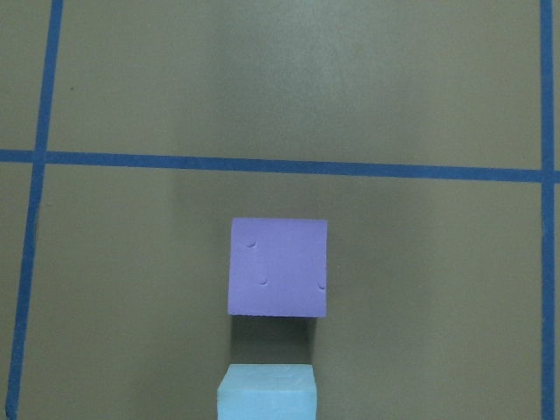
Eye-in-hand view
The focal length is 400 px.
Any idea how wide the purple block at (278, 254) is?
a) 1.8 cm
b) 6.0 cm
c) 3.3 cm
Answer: b
